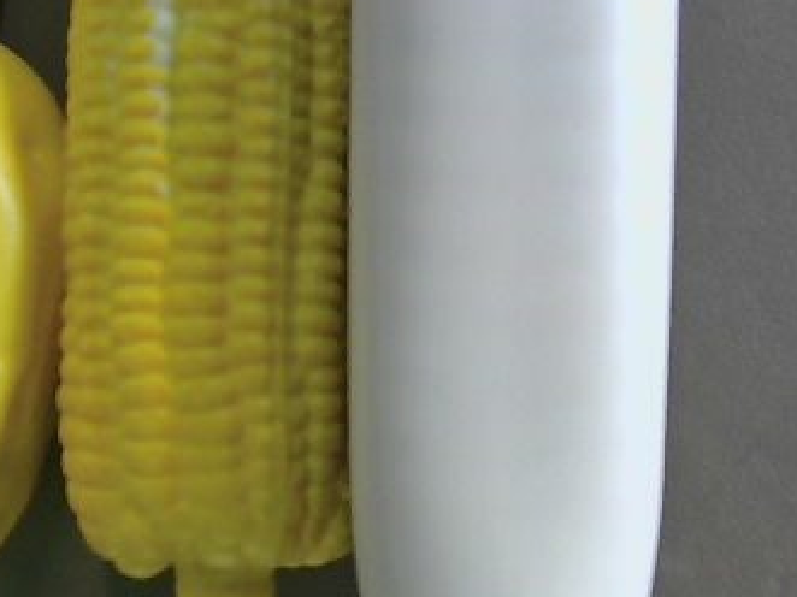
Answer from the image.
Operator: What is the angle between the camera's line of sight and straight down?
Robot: 10 deg
